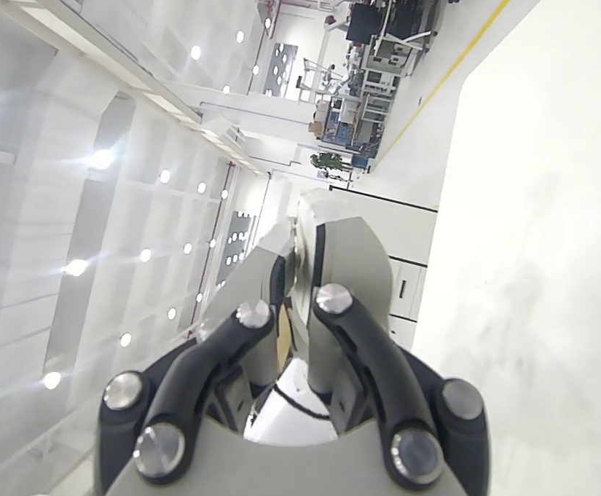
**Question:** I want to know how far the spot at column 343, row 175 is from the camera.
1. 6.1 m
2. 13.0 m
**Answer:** 1

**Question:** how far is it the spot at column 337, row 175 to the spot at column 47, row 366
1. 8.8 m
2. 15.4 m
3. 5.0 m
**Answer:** 3

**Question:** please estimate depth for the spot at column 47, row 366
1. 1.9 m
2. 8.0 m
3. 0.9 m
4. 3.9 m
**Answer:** 4

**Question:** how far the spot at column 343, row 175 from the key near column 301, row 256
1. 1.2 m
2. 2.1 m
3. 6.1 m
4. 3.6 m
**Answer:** 3

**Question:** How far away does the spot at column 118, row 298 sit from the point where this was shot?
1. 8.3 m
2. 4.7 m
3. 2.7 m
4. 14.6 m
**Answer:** 2

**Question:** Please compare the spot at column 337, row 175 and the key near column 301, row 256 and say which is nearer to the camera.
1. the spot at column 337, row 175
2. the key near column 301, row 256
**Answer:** 2

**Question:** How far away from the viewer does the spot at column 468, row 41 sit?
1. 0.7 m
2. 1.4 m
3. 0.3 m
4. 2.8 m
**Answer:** 4

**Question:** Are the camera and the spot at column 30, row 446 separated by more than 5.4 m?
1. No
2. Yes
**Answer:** 1

